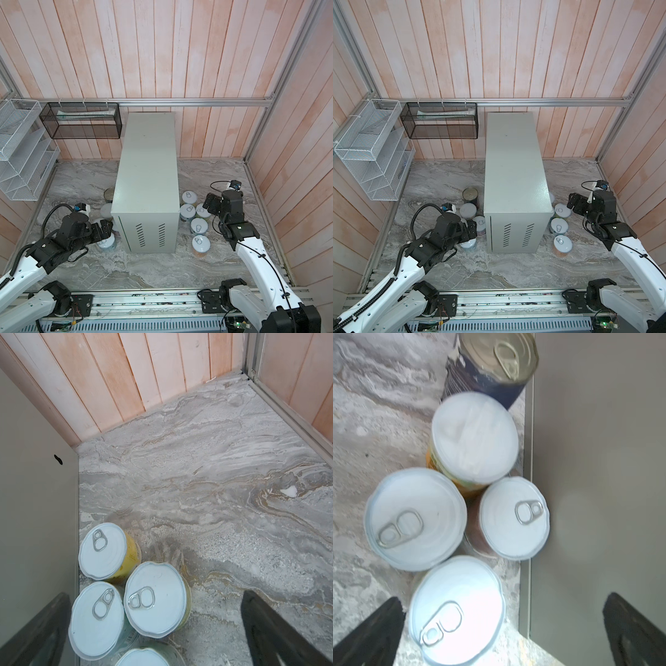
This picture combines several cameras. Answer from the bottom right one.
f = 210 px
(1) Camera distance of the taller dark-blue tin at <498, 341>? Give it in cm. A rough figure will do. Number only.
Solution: 18
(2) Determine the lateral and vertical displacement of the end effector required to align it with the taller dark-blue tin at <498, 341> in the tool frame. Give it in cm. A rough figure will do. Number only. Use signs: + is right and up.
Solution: +0, +11
